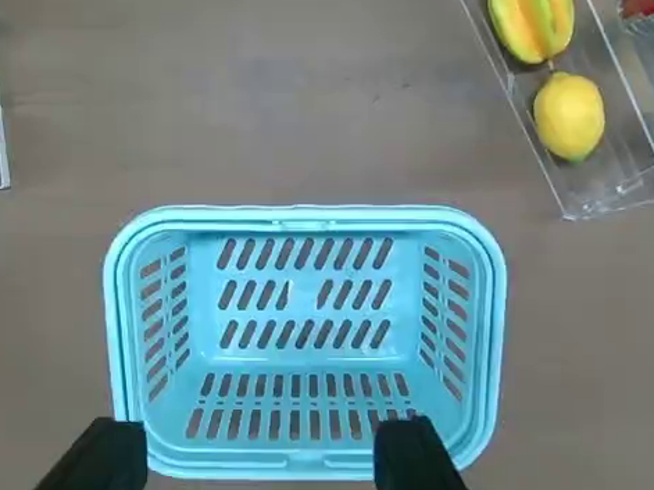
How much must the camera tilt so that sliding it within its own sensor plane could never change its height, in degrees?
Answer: Around 10°.
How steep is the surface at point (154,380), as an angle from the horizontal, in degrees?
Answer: Around 87°.
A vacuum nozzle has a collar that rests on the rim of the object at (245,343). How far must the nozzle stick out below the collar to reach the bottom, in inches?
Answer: Around 7.1 in.
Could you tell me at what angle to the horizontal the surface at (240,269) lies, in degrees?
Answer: Around 1°.
